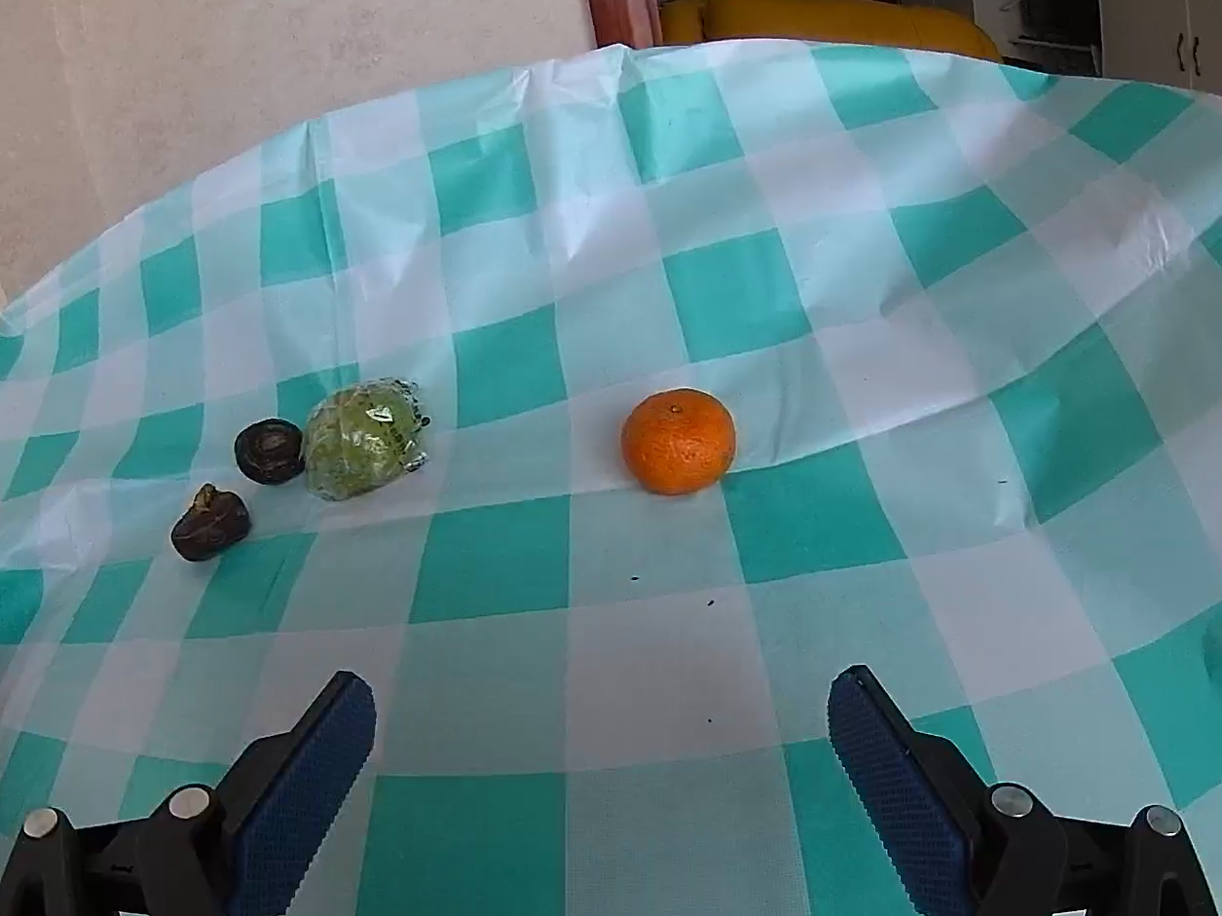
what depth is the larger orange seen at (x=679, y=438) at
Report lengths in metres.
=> 0.208 m.
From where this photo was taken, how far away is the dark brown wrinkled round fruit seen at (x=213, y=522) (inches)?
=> 9.4 in.
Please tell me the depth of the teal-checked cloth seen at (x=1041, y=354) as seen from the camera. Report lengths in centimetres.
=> 18.0 cm.
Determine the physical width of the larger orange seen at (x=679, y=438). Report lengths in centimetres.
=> 4.1 cm.
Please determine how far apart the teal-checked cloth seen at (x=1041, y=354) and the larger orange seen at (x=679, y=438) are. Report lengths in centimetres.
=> 14.9 cm.
